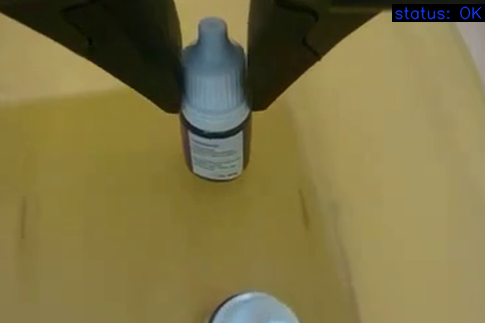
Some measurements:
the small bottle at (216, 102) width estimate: 0.6 inches
